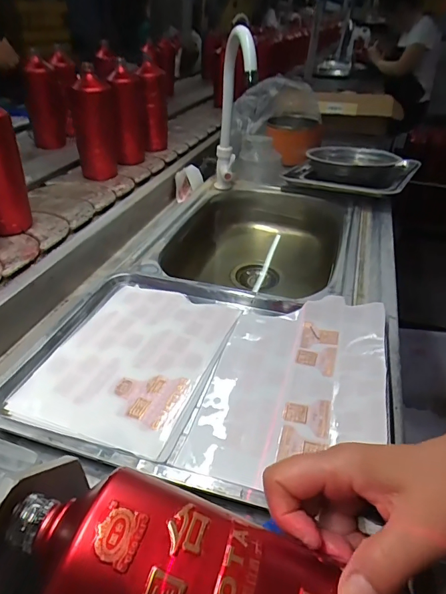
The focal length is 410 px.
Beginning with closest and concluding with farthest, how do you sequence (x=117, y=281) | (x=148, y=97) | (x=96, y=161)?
(x=117, y=281) → (x=96, y=161) → (x=148, y=97)

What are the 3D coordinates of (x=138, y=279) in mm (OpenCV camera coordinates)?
(-122, -25, 585)

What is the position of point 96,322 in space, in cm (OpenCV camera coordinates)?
(-16.2, 3.2, 51.9)

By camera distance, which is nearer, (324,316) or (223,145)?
(324,316)

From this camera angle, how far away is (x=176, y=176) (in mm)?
895

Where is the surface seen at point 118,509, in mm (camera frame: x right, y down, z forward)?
(-49, 99, 189)

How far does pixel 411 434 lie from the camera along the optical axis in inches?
50.95

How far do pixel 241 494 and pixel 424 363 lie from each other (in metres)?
1.10

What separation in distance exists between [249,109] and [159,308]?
0.71 meters

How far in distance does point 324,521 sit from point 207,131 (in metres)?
1.15

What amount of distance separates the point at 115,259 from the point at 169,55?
1.03m

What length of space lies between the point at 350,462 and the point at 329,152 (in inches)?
36.25

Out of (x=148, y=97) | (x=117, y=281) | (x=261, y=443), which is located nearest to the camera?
(x=261, y=443)

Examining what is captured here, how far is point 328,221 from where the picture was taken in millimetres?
908

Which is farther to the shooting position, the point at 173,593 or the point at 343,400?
the point at 343,400

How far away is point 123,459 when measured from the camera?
1.139ft

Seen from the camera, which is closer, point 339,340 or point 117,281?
point 339,340

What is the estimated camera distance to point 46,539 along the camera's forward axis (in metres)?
0.20

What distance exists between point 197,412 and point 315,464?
7.90 inches

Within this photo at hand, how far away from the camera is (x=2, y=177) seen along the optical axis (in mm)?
613

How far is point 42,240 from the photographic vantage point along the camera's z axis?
0.64 m

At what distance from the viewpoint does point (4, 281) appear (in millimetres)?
551

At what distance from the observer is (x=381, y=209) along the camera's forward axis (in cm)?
83.9
